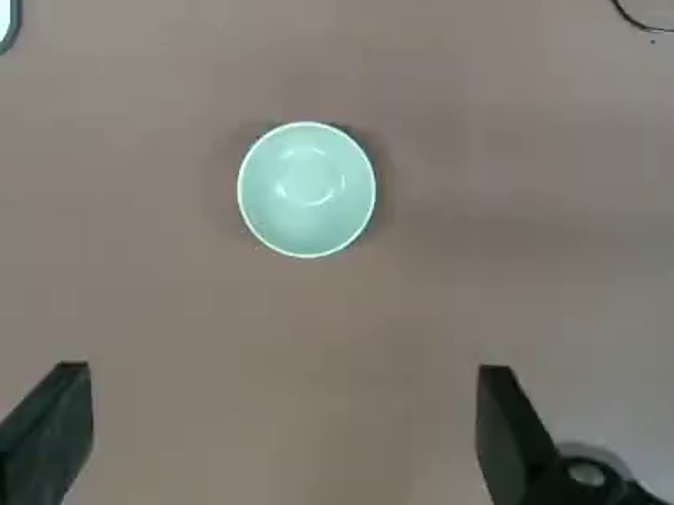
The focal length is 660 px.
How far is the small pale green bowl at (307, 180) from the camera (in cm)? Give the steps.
True span: about 12.2 cm
Edges: (238, 189), (374, 189)
Span in pixels = 374 - 238 = 136 px
Depth = focal length * true span / span in pixels = 660 * 12.2 / 136 = 59.2 cm
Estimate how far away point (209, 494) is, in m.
0.670
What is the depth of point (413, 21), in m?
0.597
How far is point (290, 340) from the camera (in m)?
0.644
